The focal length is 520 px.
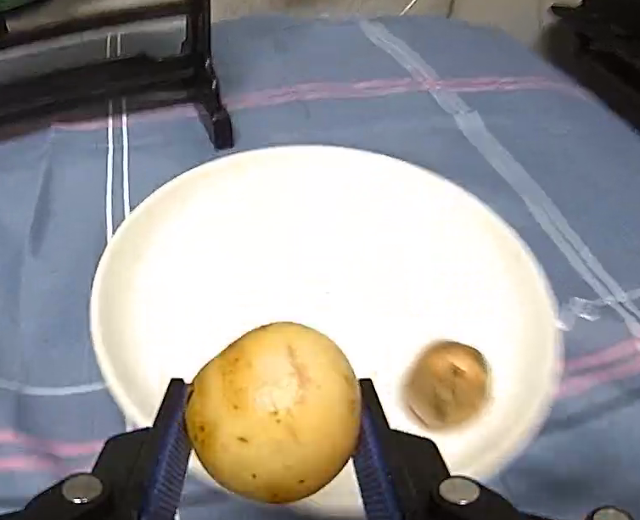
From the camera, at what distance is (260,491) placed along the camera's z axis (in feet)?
0.318

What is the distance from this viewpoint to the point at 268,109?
1.498 feet

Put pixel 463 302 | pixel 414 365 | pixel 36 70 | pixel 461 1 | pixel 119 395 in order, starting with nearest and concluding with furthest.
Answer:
pixel 119 395 → pixel 414 365 → pixel 463 302 → pixel 36 70 → pixel 461 1

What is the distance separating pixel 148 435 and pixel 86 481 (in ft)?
0.063

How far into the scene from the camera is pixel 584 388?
271 mm

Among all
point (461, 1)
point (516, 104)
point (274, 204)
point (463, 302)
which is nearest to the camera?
point (463, 302)

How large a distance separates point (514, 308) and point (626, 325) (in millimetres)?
91

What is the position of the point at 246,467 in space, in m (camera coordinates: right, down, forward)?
(-0.014, 0.040, 0.094)

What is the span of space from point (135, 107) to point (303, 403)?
1.448 ft

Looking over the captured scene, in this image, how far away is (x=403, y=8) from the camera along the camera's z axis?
111.1 cm

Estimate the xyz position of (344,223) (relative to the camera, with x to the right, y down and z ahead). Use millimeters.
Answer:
(16, -24, 346)

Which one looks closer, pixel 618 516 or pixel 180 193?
pixel 618 516

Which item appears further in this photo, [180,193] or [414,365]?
[180,193]

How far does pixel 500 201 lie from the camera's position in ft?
1.250

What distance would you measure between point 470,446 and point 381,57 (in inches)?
17.14

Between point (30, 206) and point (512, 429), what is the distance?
345 mm

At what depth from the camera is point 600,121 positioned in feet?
1.648

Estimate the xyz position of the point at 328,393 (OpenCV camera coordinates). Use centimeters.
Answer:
(0.2, 2.6, 9.8)

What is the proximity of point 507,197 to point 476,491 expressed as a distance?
34.1 cm

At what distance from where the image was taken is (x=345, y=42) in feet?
1.831

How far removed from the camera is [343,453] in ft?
0.325

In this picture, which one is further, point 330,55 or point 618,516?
point 330,55

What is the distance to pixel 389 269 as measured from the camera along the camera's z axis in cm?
32.5
